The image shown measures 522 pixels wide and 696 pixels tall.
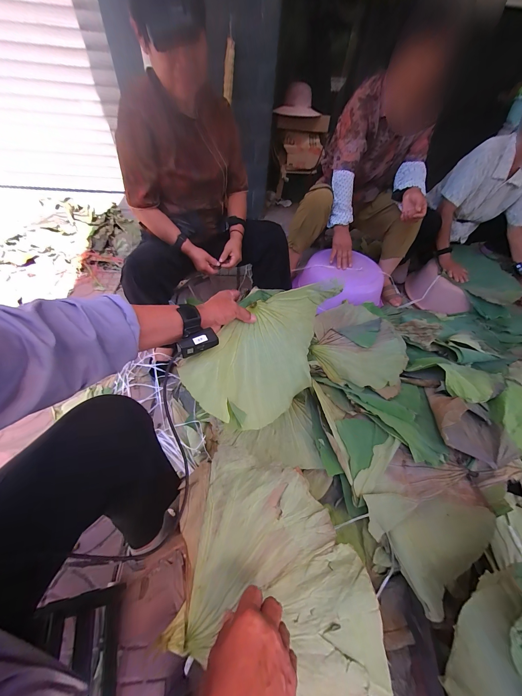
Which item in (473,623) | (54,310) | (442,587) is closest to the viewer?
(54,310)

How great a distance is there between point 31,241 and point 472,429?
7.841ft

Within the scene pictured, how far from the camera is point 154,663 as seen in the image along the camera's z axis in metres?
0.58

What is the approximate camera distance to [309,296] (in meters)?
0.69

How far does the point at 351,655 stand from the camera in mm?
393

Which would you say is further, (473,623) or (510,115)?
(510,115)

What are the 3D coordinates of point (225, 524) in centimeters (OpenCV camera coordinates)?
(-6.7, 32.9, 48.7)

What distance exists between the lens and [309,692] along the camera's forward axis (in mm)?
372

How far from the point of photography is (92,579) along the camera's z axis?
2.186 feet

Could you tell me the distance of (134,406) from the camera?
47.4cm

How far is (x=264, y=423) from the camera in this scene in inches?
23.79

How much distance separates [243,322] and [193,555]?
447mm

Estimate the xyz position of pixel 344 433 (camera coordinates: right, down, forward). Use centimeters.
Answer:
(23.0, 23.5, 71.3)

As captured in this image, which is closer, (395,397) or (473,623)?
(473,623)

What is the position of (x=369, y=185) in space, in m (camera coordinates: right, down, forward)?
(0.541, -0.808, 1.300)

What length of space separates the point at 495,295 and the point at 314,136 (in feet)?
5.20

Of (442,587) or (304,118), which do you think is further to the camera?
(304,118)

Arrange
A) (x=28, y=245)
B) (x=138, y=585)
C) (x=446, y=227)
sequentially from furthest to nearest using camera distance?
(x=28, y=245) > (x=446, y=227) > (x=138, y=585)

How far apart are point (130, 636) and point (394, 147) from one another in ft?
6.24

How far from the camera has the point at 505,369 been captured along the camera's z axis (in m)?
0.99

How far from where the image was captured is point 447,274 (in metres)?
1.33

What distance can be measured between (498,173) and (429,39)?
66.3cm

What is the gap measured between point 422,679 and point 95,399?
37.62 inches
